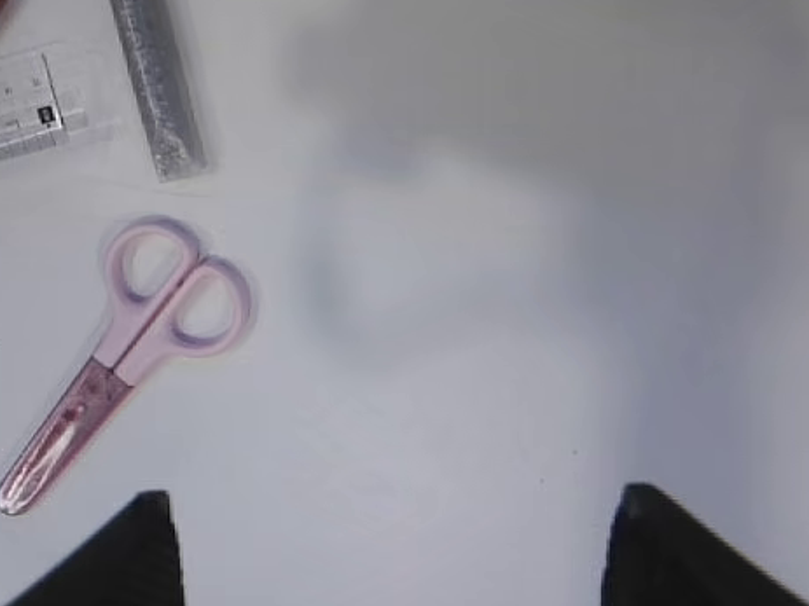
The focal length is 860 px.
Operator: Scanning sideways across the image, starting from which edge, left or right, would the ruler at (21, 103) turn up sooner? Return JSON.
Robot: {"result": "left"}
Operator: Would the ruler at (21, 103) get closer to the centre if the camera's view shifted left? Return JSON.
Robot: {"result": "yes"}
